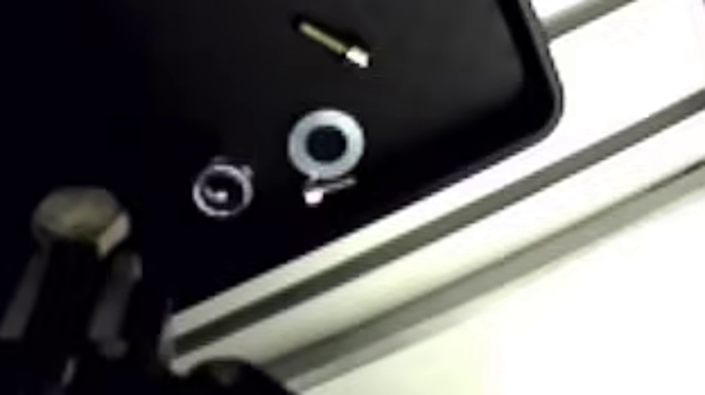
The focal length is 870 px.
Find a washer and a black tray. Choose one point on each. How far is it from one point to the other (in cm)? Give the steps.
Washer: pixel (337, 123), depth ≈ 26.4 cm
Black tray: pixel (48, 46), depth ≈ 25.3 cm
Difference in the image plane ≈ 9.0 cm
Depth difference = 26.4 − 25.3 = 1.1 cm
Distance = √(difference in the image plane² + depth difference²) = √(9.0² + 1.1²) = 9.1 cm
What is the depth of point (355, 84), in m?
0.261
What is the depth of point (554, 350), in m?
0.311
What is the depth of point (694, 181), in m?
0.282
